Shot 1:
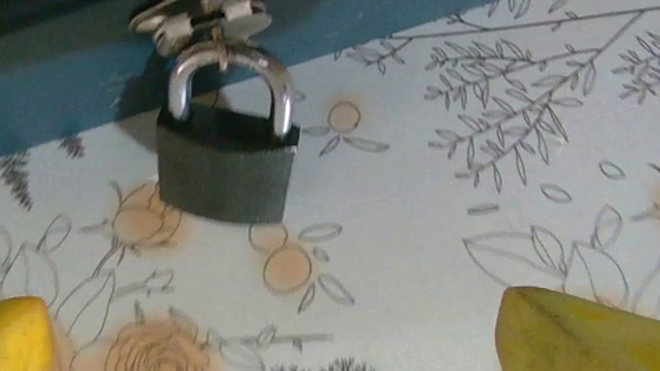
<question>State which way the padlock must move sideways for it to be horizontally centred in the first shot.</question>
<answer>Right</answer>
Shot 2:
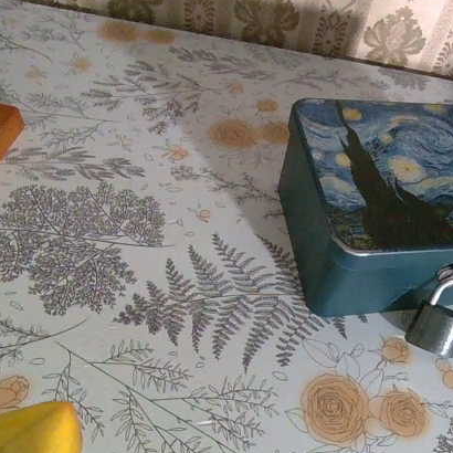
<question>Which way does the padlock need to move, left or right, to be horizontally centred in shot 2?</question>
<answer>Left</answer>
